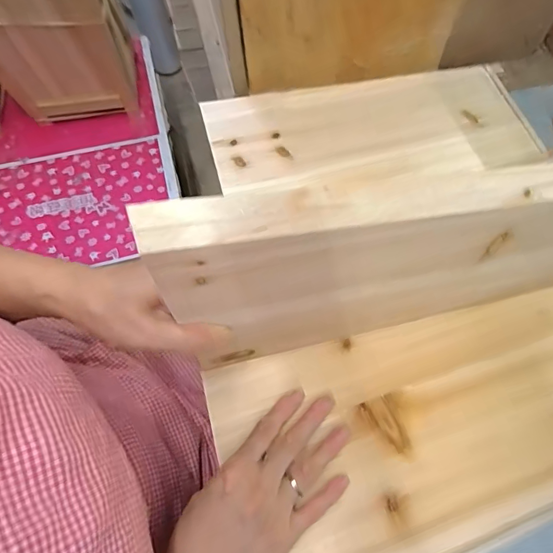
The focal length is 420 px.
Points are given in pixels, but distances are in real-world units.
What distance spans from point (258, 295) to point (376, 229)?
10.0cm

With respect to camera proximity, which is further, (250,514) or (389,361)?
(389,361)

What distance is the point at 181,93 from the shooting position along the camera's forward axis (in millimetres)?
1569

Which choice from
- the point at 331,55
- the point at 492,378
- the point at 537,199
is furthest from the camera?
the point at 331,55

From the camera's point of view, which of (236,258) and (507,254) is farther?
(507,254)

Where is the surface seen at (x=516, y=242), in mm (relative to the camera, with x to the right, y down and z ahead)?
(192, -27, 306)

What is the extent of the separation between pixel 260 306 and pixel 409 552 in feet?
0.81

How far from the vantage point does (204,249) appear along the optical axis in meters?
0.23

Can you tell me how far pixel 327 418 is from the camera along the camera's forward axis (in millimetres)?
392

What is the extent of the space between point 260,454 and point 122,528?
0.427ft

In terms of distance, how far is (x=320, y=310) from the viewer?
1.159 feet

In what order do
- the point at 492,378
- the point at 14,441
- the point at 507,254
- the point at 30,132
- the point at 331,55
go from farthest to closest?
the point at 30,132, the point at 331,55, the point at 492,378, the point at 507,254, the point at 14,441

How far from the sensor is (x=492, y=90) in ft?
1.80

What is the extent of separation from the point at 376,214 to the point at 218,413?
25.8 centimetres

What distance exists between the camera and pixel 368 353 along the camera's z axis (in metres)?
0.42

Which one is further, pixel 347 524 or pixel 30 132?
pixel 30 132

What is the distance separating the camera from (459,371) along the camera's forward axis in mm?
402

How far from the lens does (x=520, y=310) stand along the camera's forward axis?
0.42 m

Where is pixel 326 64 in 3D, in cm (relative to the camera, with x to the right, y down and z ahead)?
(7.1, -28.7, 54.9)

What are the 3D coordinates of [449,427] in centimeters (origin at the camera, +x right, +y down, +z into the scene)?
(16.5, 14.2, 37.7)

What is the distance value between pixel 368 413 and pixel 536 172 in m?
0.26

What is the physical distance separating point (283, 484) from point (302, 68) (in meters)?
0.50

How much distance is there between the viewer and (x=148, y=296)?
30.5 cm
